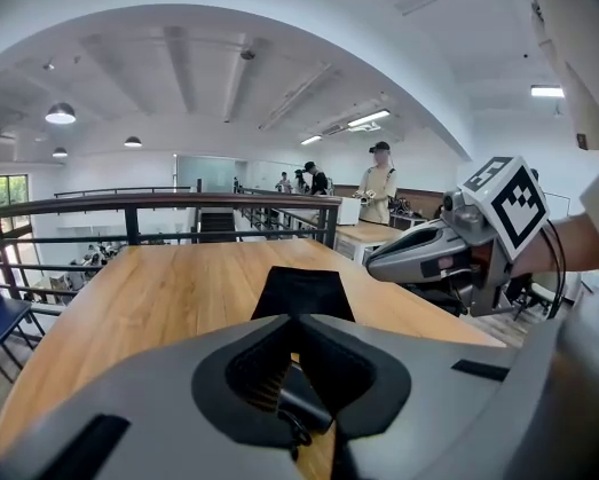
- Report the depth value at the point at column 415, row 195. (in metres) Answer in a sentence.
- The depth at the point at column 415, row 195 is 3.87 meters.
- Which is closer: the point at column 349, row 141, the point at column 302, row 293? Answer in a sentence.
- In the depth comparison of the point at column 349, row 141 and the point at column 302, row 293, the closer one is the point at column 302, row 293.
- How far is the point at column 415, row 195 to the point at column 175, row 118? (in metres) Answer in a sentence.
- The segment joining the point at column 415, row 195 and the point at column 175, row 118 has a length of 7.24 meters.
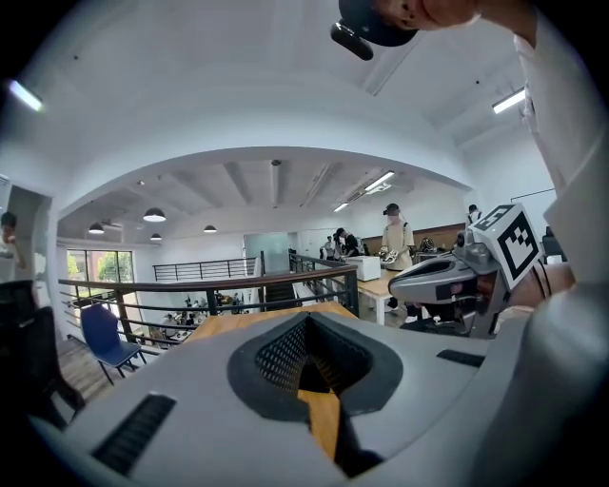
- Report the depth value at the point at column 289, row 292. (in metres) Answer in a sentence.
- The depth at the point at column 289, row 292 is 5.65 meters.
- Which is closer: the point at column 246, row 172, the point at column 315, row 152? Answer in a sentence.
- In the depth comparison of the point at column 246, row 172 and the point at column 315, row 152, the closer one is the point at column 315, row 152.
- How far is the point at column 390, row 263 to the point at column 315, row 152? (in metres) Answer in a sentence.
- The segment joining the point at column 390, row 263 and the point at column 315, row 152 has a length of 1.78 meters.
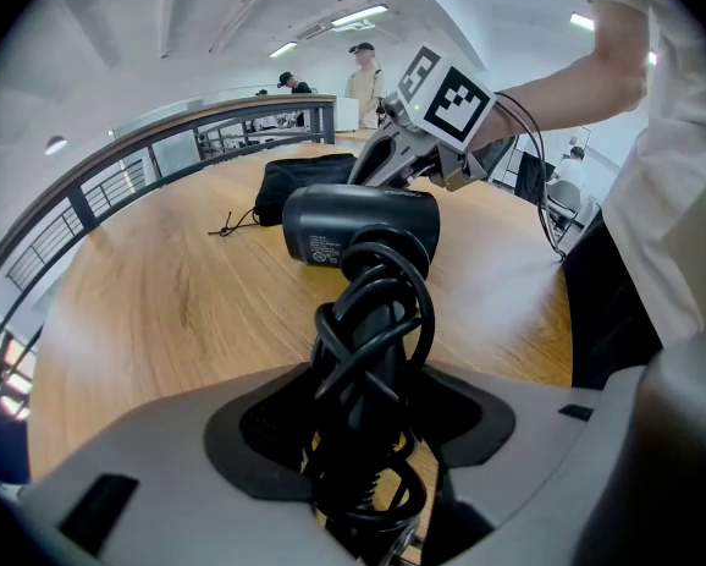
- Report the depth value at the point at column 252, row 366. (in metres) Answer in a sentence.
- The depth at the point at column 252, row 366 is 0.11 meters.
- Which is closer: the point at column 259, row 356, the point at column 242, row 148? Answer in a sentence.
- In the depth comparison of the point at column 259, row 356 and the point at column 242, row 148, the closer one is the point at column 259, row 356.
- How far is the point at column 242, row 148 to the point at column 252, row 366? (in metres) Answer in a sentence.
- The segment joining the point at column 242, row 148 and the point at column 252, row 366 has a length of 1.00 meters.
